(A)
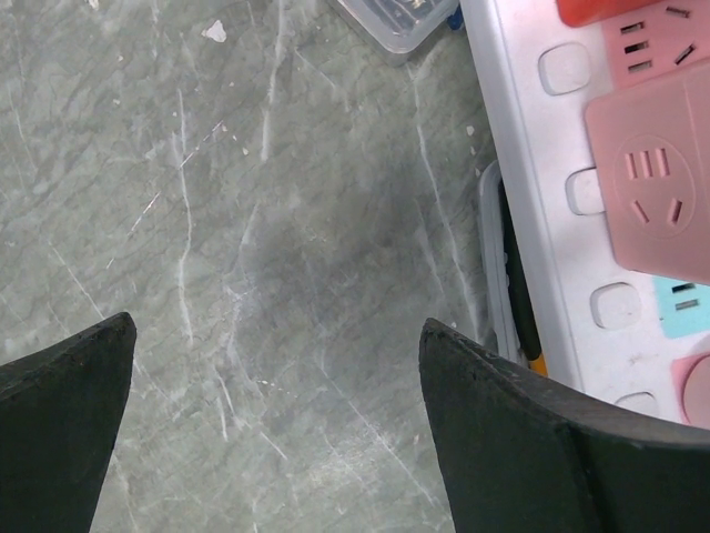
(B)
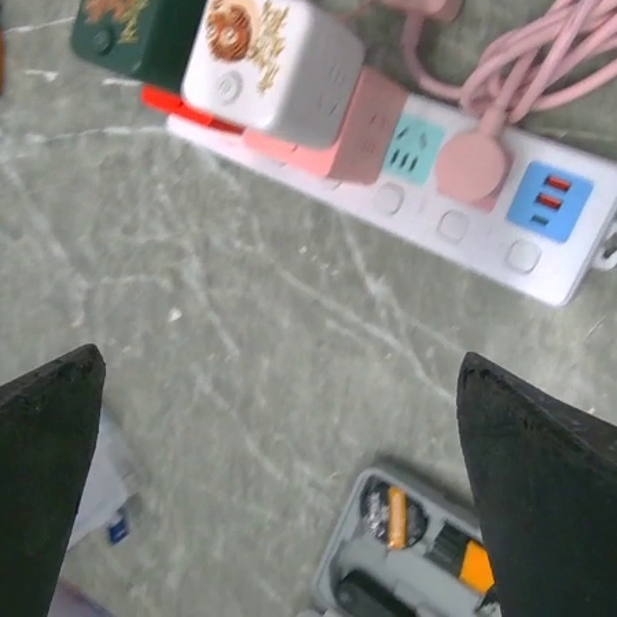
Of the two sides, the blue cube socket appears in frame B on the right.
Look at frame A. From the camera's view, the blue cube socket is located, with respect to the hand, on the right.
